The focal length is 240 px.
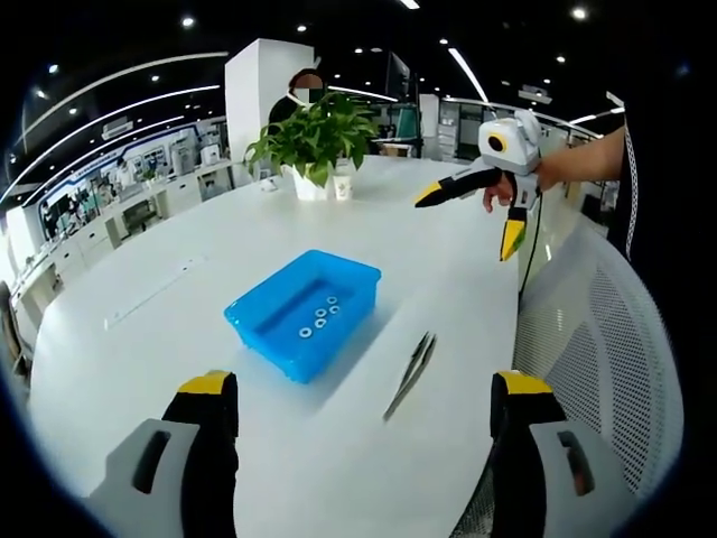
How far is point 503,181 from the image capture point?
27.0cm

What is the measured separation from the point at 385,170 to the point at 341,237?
80.7 cm

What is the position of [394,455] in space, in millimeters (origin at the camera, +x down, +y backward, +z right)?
(160, -159, 28)

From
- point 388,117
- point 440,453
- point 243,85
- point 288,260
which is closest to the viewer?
point 440,453

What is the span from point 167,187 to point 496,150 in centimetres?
300.7

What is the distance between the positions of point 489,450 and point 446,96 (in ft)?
20.982

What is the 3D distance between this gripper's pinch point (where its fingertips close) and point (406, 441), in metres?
0.114

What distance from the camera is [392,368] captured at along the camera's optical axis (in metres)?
0.240

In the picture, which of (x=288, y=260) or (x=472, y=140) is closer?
(x=288, y=260)

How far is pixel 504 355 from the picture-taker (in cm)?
23.7

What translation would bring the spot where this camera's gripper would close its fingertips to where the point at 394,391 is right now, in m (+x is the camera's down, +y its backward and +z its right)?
(0.063, -0.100, 0.028)

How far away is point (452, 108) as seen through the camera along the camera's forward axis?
4.592 metres

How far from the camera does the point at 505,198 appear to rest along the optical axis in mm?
289

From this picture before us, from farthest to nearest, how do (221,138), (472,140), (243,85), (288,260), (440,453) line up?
1. (472,140)
2. (221,138)
3. (243,85)
4. (288,260)
5. (440,453)

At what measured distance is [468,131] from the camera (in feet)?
15.448

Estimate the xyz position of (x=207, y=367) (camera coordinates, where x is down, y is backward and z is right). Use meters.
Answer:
(0.118, -0.228, -0.191)

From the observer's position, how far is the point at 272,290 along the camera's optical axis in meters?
0.296

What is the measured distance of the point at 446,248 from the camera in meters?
0.454

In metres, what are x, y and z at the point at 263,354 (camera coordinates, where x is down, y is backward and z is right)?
(0.091, -0.230, -0.108)

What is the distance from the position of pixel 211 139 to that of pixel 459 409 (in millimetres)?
5798

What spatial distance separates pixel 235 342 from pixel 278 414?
0.119 m

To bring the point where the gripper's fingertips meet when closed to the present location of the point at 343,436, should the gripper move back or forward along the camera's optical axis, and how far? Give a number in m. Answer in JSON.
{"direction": "forward", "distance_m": 0.060}

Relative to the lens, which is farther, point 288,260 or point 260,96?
point 260,96

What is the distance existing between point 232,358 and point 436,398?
0.237 m

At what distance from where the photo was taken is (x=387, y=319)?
11.81 inches

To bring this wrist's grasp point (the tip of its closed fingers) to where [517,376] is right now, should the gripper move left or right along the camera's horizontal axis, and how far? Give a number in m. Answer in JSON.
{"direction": "right", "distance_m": 0.066}

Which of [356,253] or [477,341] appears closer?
[477,341]
